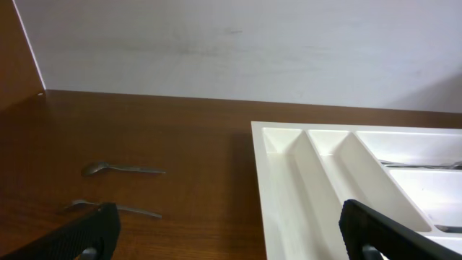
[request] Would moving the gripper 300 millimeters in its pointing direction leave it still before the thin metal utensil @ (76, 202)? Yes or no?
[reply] no
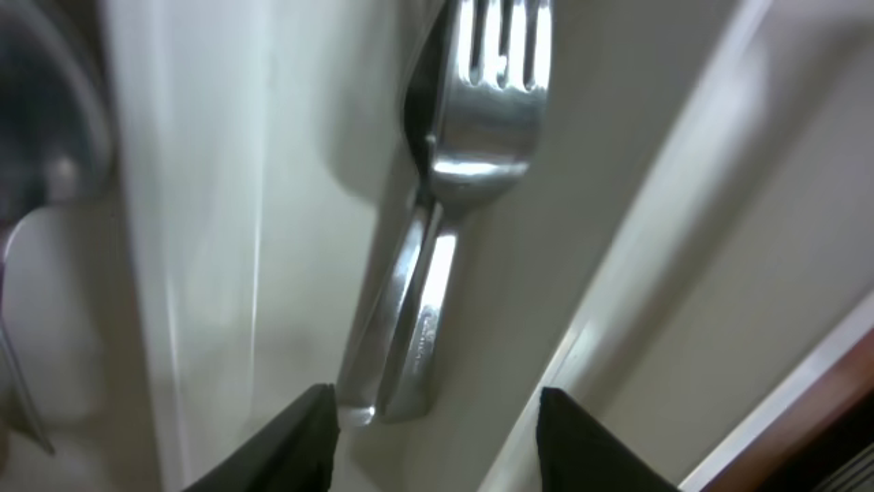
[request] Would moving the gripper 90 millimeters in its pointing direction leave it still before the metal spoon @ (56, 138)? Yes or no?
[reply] no
